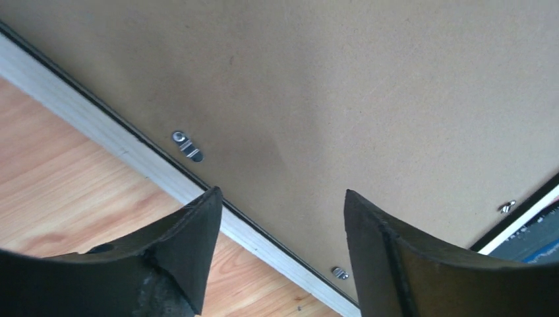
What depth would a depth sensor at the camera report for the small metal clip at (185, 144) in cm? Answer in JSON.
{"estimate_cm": 16.7}
